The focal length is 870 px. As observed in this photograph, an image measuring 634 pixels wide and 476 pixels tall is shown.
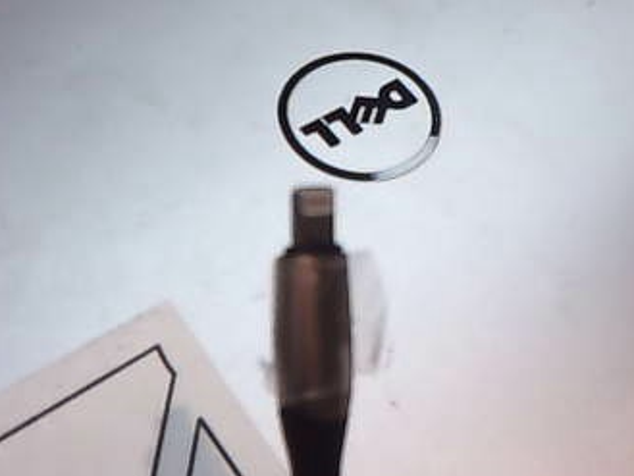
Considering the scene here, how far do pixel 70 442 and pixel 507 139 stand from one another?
0.12m

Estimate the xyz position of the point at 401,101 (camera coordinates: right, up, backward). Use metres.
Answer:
(0.021, 0.034, -0.217)

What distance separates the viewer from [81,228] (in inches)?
7.62

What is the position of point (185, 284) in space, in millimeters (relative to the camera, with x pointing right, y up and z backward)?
(-27, -10, -188)

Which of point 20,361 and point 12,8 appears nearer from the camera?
point 20,361

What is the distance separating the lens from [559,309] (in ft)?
0.62

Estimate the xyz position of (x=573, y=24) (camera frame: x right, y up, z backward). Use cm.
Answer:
(7.1, 5.9, -23.5)

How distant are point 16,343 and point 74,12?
91mm

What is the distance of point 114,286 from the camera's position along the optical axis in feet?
0.61

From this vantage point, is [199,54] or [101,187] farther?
[199,54]

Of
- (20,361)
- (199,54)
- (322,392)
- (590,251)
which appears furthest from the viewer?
(199,54)

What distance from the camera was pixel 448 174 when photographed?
206 mm

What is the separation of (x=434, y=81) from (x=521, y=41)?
2.9 centimetres

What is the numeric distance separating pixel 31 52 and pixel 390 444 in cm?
12.8

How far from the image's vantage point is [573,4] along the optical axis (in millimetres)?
239

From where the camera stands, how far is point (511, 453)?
17.2 cm

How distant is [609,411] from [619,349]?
15 mm

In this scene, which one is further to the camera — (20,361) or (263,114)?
(263,114)

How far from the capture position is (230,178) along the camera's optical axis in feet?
0.66

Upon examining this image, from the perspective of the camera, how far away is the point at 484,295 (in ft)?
0.62

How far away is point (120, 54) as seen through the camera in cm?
22.0

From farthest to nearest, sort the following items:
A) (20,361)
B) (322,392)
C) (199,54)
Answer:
(199,54)
(20,361)
(322,392)

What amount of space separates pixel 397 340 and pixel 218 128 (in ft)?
0.22
